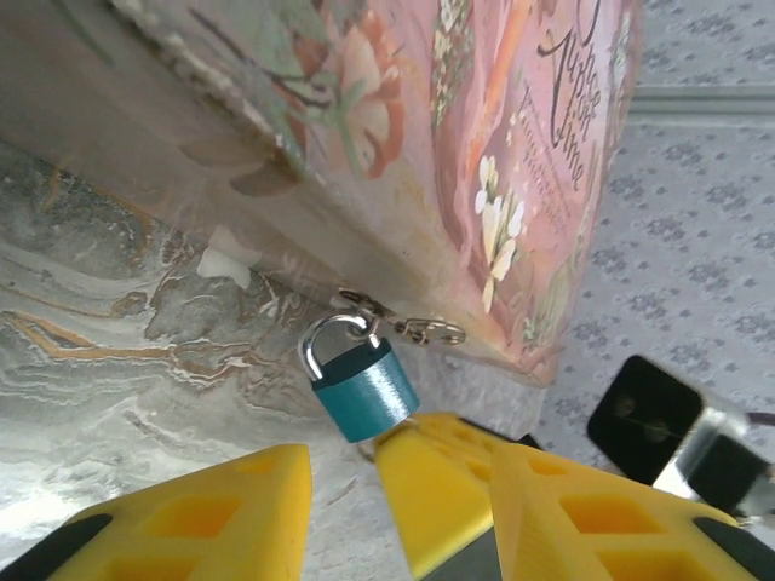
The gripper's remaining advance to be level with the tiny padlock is 1.5 in.
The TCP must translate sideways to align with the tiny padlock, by 0.4 in left.
